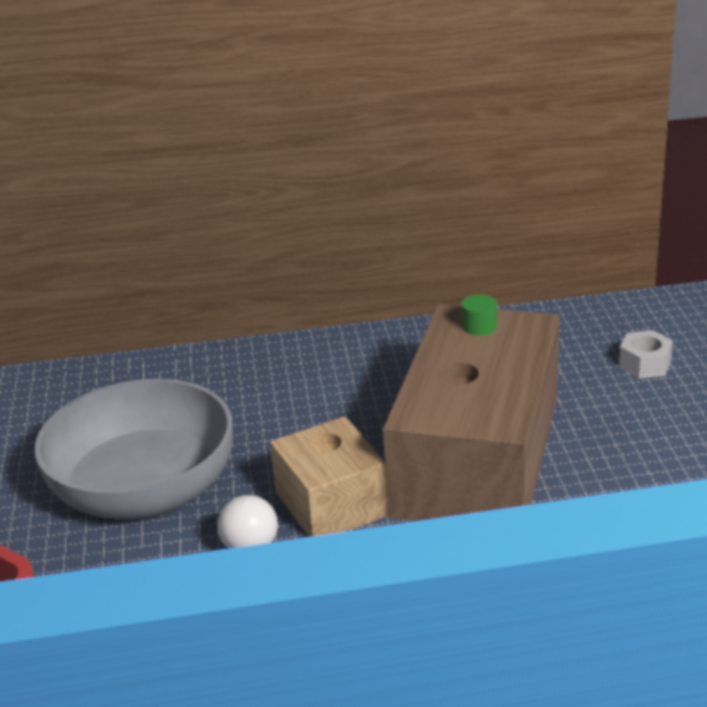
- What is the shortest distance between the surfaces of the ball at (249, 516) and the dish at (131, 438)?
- approximately 3.2 cm
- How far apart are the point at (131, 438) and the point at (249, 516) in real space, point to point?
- approximately 17.3 cm
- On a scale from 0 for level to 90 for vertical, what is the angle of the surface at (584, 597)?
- approximately 90 degrees
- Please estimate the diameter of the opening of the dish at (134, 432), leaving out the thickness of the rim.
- approximately 13.2 cm
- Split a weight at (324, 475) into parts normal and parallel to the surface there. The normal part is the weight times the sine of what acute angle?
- approximately 89 degrees
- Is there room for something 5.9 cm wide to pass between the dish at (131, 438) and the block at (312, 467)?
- no
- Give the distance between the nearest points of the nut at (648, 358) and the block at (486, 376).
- approximately 6.9 cm
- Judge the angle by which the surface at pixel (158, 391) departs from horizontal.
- approximately 85 degrees
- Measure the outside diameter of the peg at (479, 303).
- approximately 2.6 cm
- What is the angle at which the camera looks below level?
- approximately 32 degrees
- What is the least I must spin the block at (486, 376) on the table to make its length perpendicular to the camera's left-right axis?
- approximately 18 degrees
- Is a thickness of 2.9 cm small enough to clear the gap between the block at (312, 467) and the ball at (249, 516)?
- no
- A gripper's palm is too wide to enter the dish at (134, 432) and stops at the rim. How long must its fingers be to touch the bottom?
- approximately 3.5 cm
